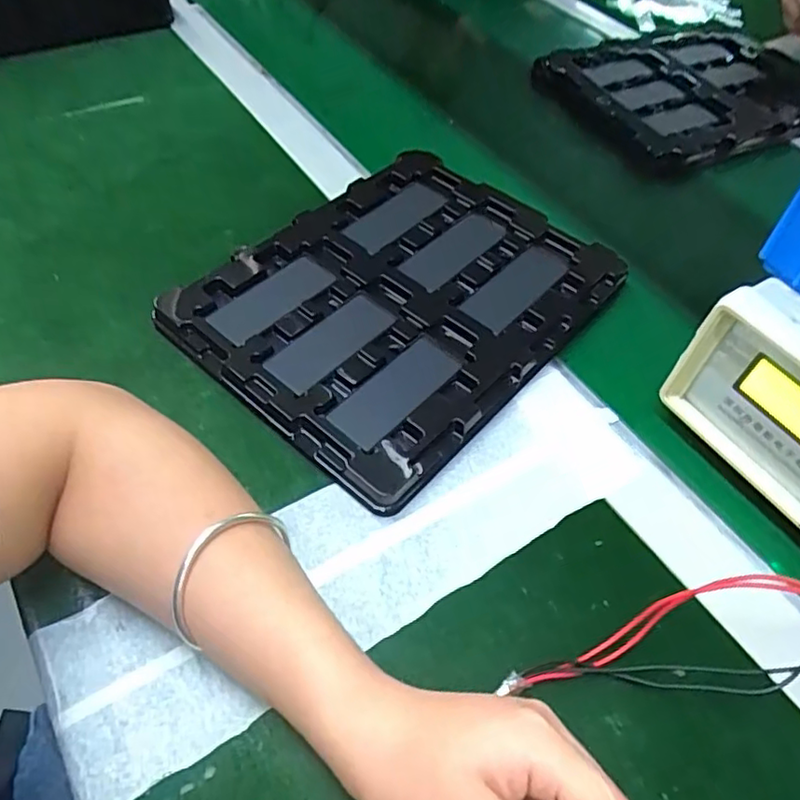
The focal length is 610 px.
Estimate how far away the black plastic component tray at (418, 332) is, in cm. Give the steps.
Edges: (269, 425), (502, 191)
Physical span ≈ 24.2 cm
Span in pixels = √((502 - 269)² + (425 - 191)²) = 330 px
Distance = focal length × physical span / span in pixels = 610 × 24.2 / 330 = 44.7 cm
